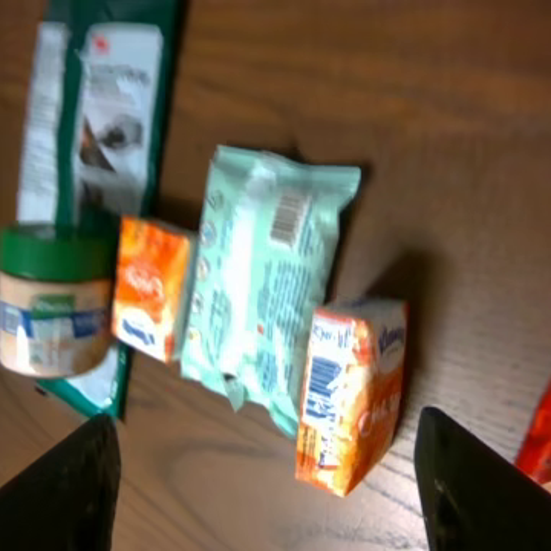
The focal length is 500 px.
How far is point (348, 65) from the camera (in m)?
0.235
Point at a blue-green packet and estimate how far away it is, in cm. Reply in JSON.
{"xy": [279, 199], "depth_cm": 23.9}
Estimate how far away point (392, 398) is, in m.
0.215
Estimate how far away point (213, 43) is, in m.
0.277
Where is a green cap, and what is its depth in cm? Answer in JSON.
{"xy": [46, 253], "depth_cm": 27.3}
